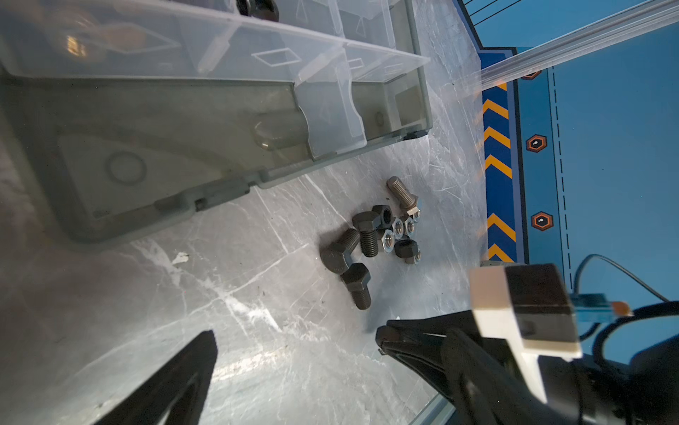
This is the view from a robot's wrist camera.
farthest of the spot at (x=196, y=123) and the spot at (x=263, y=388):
The spot at (x=263, y=388)
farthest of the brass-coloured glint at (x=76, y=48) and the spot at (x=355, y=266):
The spot at (x=355, y=266)
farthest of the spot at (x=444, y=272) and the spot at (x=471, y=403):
The spot at (x=444, y=272)
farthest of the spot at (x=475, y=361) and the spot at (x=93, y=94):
The spot at (x=93, y=94)
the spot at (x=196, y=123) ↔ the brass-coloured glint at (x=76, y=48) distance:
5.6 cm
